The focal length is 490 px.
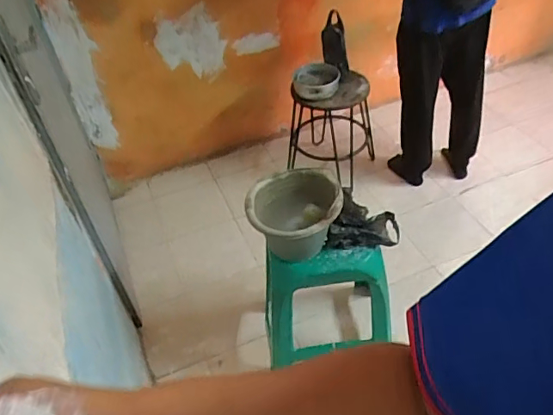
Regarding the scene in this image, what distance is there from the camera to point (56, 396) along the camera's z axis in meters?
0.287

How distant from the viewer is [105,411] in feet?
0.964

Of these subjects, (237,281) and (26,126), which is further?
(237,281)

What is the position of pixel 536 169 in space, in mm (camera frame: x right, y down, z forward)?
(1252, -184, 2320)

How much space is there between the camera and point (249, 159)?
2.632 meters

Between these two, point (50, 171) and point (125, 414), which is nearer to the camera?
point (125, 414)

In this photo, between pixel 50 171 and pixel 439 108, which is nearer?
pixel 50 171

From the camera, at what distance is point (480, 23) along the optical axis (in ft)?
5.765

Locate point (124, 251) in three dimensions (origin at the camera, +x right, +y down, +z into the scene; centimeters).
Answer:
(-66.3, 19.4, 217.4)

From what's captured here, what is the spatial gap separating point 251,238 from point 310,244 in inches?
30.75

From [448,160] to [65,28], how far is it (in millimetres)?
1916

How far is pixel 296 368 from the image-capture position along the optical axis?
1.164ft

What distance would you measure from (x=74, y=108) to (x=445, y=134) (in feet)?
5.763

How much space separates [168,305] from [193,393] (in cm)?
176.0

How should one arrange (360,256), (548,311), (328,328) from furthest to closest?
(328,328)
(360,256)
(548,311)

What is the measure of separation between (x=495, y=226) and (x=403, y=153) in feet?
1.927

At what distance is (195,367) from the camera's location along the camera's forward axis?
5.599ft

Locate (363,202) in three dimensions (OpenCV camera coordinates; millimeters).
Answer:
(394, -21, 2208)

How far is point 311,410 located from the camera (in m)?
0.341

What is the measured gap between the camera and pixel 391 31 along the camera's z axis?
8.383 feet

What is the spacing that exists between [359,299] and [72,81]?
1.551m

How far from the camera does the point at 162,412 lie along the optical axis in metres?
0.305

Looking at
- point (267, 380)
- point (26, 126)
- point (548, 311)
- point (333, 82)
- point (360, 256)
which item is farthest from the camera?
point (333, 82)
